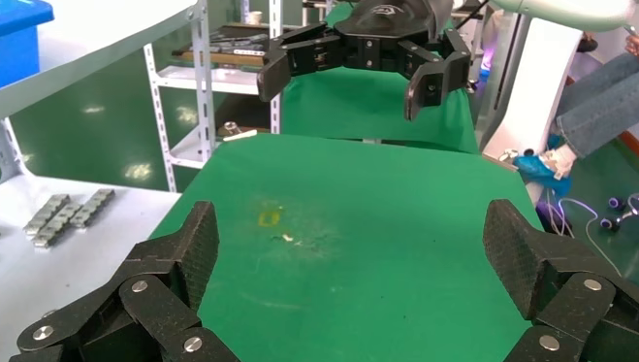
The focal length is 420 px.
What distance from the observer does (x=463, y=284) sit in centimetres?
56.9

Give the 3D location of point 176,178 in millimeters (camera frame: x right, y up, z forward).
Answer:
(-751, 15, 2224)

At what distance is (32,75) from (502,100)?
1.933m

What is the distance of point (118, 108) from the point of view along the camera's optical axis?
9.790ft

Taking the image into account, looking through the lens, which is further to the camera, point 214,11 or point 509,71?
point 214,11

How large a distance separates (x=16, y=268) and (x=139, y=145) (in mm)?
1957

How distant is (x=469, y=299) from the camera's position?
21.62 inches

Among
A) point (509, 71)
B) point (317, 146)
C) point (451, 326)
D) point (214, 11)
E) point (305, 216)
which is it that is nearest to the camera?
point (451, 326)

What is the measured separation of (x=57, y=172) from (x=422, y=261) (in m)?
2.309

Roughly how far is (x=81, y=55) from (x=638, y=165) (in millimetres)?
3263

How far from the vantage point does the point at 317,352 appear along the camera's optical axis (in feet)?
1.543

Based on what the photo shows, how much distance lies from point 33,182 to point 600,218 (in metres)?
2.487

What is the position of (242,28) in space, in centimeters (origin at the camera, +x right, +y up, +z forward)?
(-35.6, 70.8, 196.7)

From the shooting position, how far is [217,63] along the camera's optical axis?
169.5cm

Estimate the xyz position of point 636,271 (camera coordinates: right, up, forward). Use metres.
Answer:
(1.460, -0.416, 1.918)

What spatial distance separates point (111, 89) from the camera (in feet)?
10.736

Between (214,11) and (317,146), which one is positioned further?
(214,11)

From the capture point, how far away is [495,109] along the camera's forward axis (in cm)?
198.1

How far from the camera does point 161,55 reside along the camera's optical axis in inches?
135.23

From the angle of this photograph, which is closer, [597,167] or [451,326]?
[451,326]

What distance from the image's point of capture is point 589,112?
73.47 inches

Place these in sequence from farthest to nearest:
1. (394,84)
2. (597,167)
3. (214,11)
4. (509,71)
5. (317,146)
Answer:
(214,11)
(597,167)
(509,71)
(394,84)
(317,146)

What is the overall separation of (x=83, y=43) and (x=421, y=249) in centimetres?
51.1
